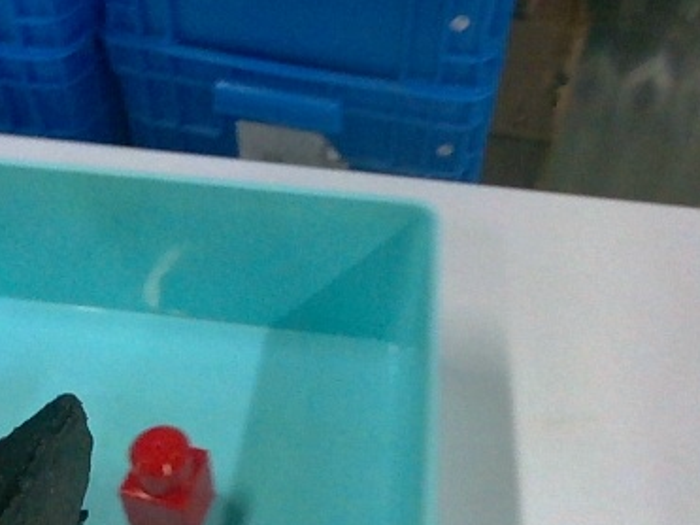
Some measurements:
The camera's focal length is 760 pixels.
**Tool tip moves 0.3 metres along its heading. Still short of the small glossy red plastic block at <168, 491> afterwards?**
No.

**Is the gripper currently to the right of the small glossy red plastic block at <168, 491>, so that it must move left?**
Yes.

